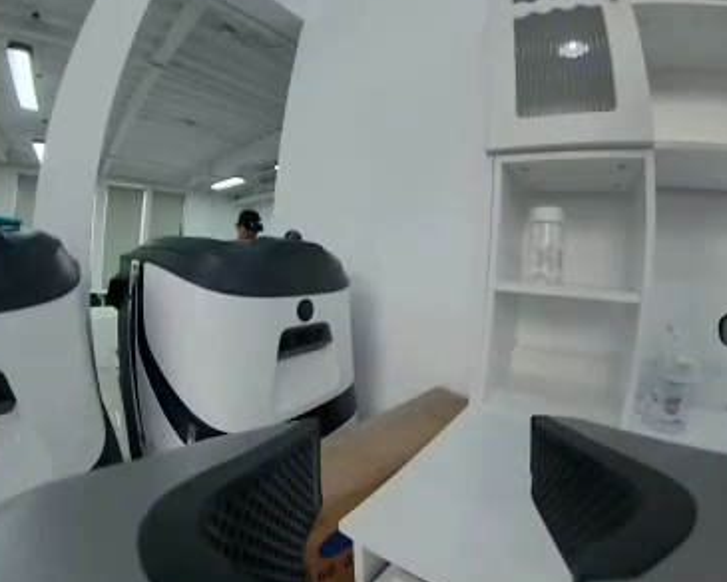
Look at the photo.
Let me know the depth of pixel [335, 321]. -> 78.7 centimeters.
What is the true 3D distance from pixel [522, 461] to pixel [391, 327]? -> 63.4 centimeters.
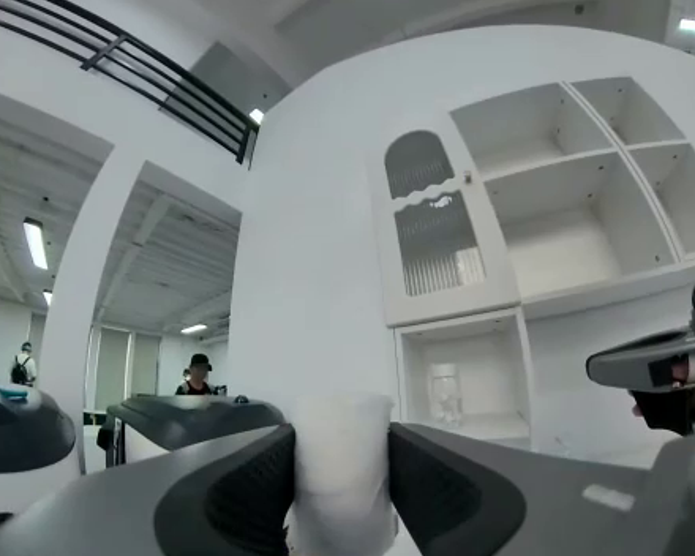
Let me know the depth of pixel [294, 297]. -> 108.5 centimeters.
What is the true 3D distance from pixel [294, 297] to pixel [334, 220]? -> 40.1 centimeters.
